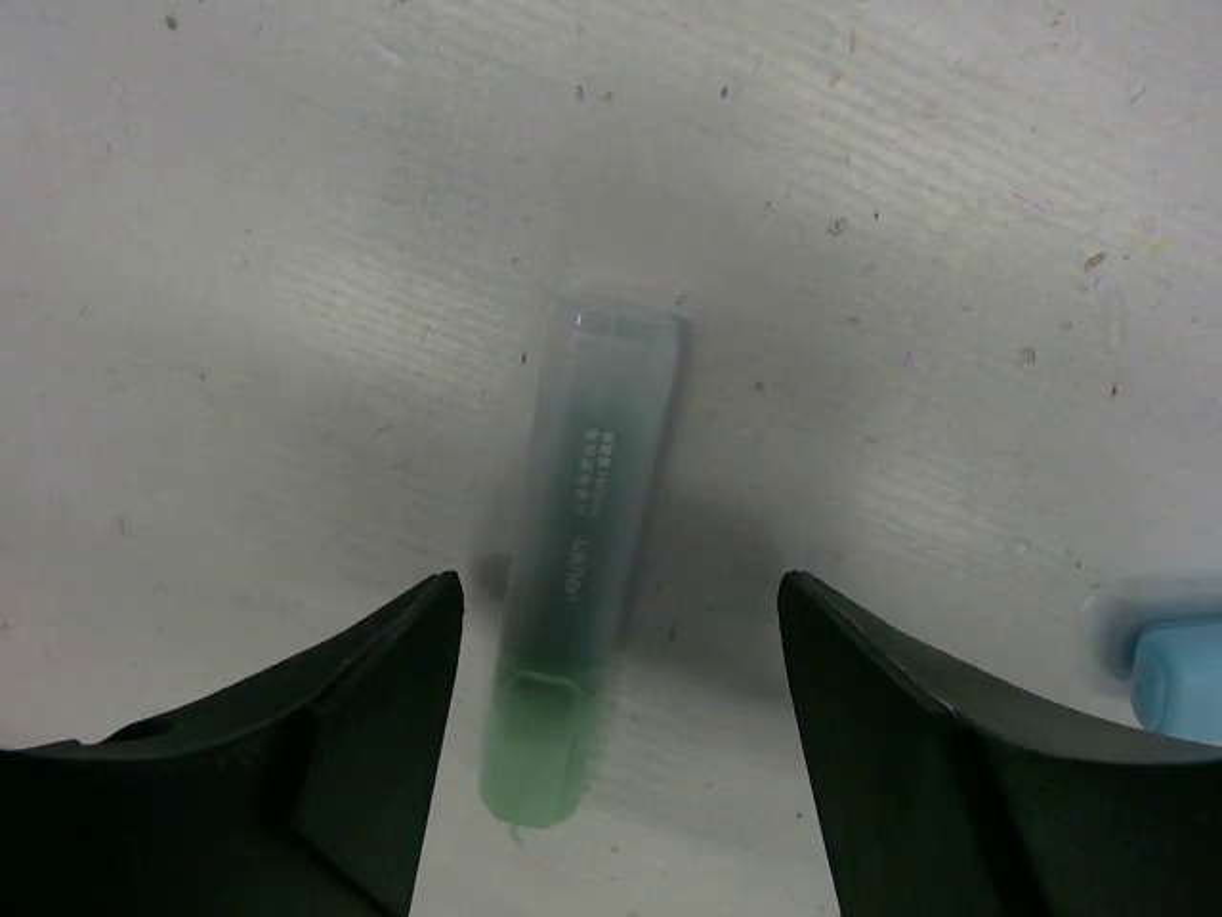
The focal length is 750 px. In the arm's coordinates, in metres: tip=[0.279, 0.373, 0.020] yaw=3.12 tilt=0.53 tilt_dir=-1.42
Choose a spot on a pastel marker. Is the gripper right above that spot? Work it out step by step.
Pastel marker: pixel (596, 459)
Spot straight below the gripper: (619, 560)
Error right in the image ~ -0.003 m
Error up in the image ~ 0.024 m
Image right, in the arm's axes = (cos(yaw), sin(yaw)) = (cos(3.12), sin(3.12)) = (-1.000, 0.022)
Image up, in the arm's axes = (-sin(yaw), cos(yaw)) = (-0.022, -1.000)
Move = error right * image right + error up * image up = -0.003 * (-1.000, 0.022) + 0.024 * (-0.022, -1.000) = (0.002, -0.024) m
Target = tip + move = (0.279, 0.373) + (0.002, -0.024) = (0.281, 0.349) m
Distance to move = sqrt(0.002**2 + (-0.024)**2) = 0.024 m
Lined up (within 0.02 m)? 0.024 >= 0.02, so no
